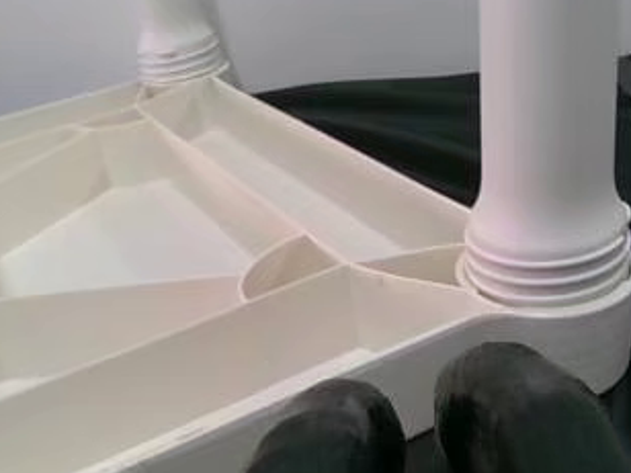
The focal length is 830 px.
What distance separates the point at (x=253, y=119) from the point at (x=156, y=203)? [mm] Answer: Best guess: 65 mm.
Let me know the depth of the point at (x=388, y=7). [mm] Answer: It's roughly 472 mm from the lens.
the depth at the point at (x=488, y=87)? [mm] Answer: I'd say 199 mm.
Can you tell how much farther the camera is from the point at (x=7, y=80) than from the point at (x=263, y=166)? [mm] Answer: The point at (x=7, y=80) is farther by 101 mm.
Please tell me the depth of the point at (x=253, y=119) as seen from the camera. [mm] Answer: 406 mm.
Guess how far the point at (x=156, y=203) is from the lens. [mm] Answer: It's 377 mm away.
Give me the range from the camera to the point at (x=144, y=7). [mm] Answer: Depth: 472 mm.
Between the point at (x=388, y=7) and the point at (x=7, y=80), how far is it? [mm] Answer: Around 221 mm, point to point.
